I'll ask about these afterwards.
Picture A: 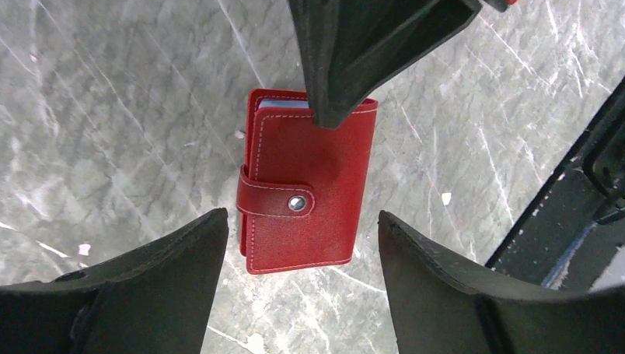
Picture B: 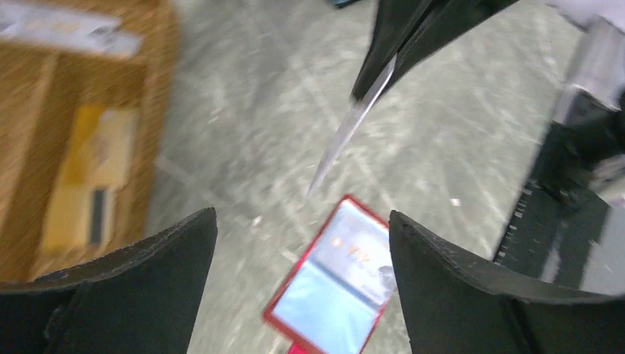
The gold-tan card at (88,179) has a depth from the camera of 32.2 centimetres.
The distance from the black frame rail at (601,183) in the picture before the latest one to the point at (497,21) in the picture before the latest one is 17.4 centimetres.
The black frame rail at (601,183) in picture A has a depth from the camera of 28.7 centimetres.
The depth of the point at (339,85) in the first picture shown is 13.9 centimetres.
